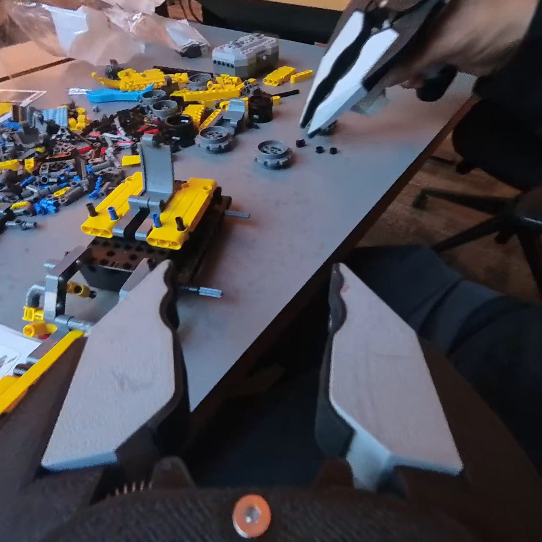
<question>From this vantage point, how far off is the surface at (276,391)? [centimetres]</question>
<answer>Somewhere near 21.3 cm.</answer>
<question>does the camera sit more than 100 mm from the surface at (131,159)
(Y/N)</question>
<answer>Y</answer>
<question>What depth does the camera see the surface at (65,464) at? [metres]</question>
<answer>Looks like 0.056 m.</answer>
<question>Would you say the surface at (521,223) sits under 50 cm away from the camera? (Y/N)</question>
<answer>Y</answer>
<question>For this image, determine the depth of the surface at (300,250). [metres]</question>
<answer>Its depth is about 0.246 m.</answer>
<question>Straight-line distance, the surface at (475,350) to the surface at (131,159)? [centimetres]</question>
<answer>34.8 cm or so.</answer>
